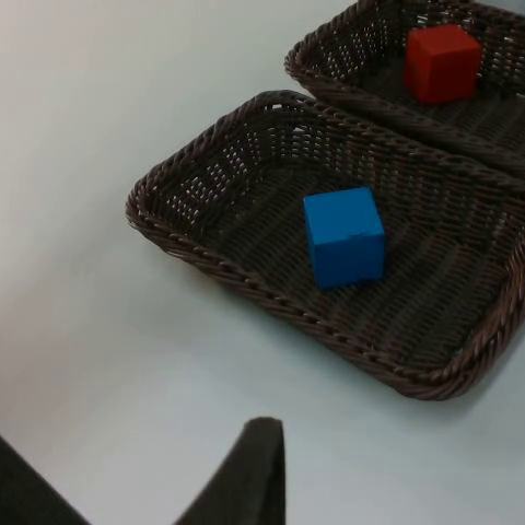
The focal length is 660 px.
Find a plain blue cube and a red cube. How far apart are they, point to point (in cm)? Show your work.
Plain blue cube: pixel (343, 223), depth ≈ 46.4 cm
Red cube: pixel (443, 57), depth ≈ 58.5 cm
Difference in the image plane ≈ 18.0 cm
Depth difference = 58.5 - 46.4 = 12.1 cm
Distance = √(difference in the image plane² + depth difference²) = √(18.0² + 12.1²) = 21.7 cm
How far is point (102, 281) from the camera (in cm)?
52.5
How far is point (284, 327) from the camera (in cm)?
48.4
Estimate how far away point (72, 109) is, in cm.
68.4
